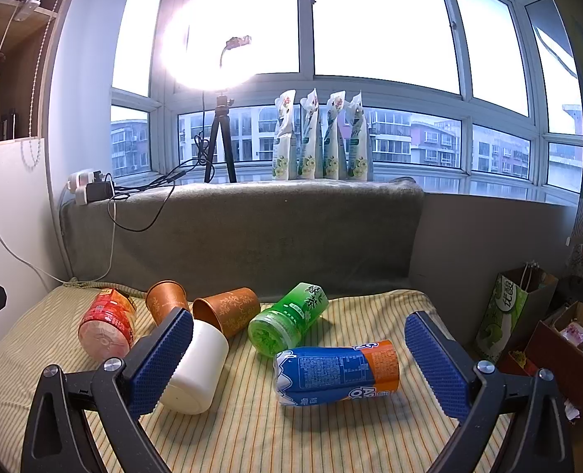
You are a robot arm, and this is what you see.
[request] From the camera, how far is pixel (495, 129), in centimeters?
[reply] 103.5
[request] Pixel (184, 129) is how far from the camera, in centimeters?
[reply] 113.8
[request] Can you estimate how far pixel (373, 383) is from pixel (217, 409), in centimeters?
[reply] 16.5
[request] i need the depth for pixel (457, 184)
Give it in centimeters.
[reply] 113.9
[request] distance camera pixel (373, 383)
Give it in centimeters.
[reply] 20.6
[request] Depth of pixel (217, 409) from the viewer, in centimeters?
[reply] 22.2
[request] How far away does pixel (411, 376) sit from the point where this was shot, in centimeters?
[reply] 24.8
